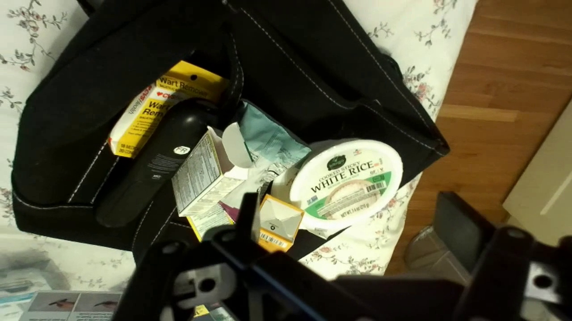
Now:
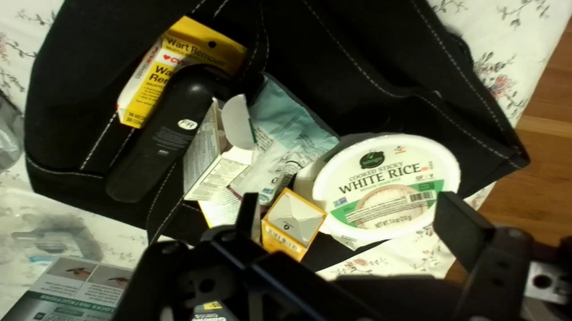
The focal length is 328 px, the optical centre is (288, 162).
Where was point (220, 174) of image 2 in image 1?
[218, 191]
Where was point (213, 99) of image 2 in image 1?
[208, 127]
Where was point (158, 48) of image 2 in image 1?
[152, 87]
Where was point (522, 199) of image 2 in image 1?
[442, 176]
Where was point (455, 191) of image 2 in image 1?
[400, 179]
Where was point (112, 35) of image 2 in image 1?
[115, 81]
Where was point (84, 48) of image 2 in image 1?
[87, 93]
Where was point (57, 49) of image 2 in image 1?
[61, 96]
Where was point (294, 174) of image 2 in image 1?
[270, 182]
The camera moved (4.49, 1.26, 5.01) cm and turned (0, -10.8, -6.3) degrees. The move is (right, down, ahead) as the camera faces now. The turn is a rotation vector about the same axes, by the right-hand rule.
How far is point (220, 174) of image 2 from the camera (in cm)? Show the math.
Same point in image 1: (218, 191)
Lens distortion: small
Corrected for the turn = (218, 191) rotated by (0, 10.8, 6.3) degrees = (278, 186)
Disparity in x = 278 - 220 = 58 px
Pixels from centre = 278 - 288 = -10 px
Depth = (focal length × move right - pixels from centre × move ahead) / disparity = (328 × 4.49 - (-10) × 5.01) / 58 = (1472.72 - (-50.1)) / 58 = 1522.82 / 58 = 26.3 cm
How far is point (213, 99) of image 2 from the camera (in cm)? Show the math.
Same point in image 1: (208, 127)
Lens distortion: small
Corrected for the turn = (208, 127) rotated by (0, 10.8, 6.3) degrees = (275, 123)
Disparity in x = 275 - 213 = 62 px
Pixels from centre = 275 - 288 = -13 px
Depth = (focal length × move right - pixels from centre × move ahead) / disparity = (328 × 4.49 - (-13) × 5.01) / 62 = (1472.72 - (-65.13)) / 62 = 1537.85 / 62 = 24.8 cm
